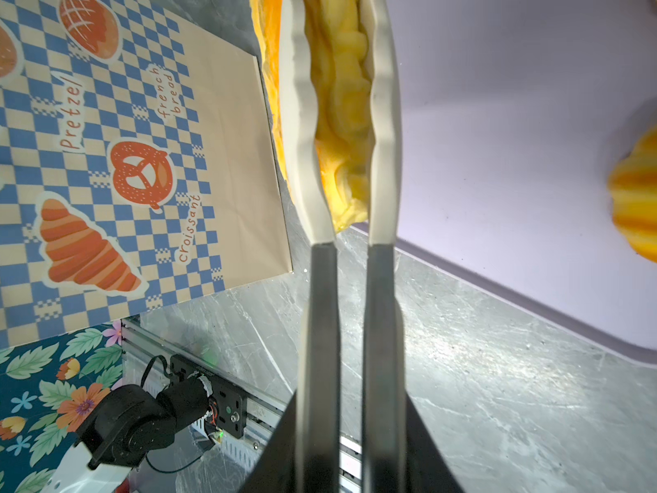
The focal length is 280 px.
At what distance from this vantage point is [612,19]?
17.9cm

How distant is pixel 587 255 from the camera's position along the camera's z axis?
0.20 m

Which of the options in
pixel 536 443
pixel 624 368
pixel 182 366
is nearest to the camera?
pixel 624 368

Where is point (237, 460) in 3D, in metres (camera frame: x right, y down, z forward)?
(-0.143, 0.319, 0.463)

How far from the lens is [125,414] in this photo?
38.1 cm

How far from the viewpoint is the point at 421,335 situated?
11.10 inches

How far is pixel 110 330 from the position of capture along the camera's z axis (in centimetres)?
66.6

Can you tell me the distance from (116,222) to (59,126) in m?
0.07

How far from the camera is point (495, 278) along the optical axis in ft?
0.77

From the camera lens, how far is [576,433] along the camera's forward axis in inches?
8.46

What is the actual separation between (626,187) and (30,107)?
39.5 centimetres

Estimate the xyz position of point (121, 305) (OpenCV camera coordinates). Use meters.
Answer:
(-0.154, 0.041, 0.221)

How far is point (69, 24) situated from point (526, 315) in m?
0.42

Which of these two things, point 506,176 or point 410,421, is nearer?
point 410,421

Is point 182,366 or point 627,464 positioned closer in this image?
point 627,464

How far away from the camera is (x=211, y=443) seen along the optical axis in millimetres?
498

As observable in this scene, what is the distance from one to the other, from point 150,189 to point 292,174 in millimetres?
214

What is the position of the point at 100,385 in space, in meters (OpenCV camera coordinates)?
(-0.502, 0.287, 0.662)

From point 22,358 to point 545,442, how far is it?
2.686 ft

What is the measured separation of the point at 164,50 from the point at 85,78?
8.5cm

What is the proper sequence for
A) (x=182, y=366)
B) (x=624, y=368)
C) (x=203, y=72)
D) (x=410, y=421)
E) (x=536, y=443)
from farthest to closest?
(x=182, y=366) > (x=203, y=72) > (x=536, y=443) > (x=624, y=368) > (x=410, y=421)

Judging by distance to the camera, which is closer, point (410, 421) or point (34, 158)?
point (410, 421)

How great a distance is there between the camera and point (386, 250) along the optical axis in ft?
0.25
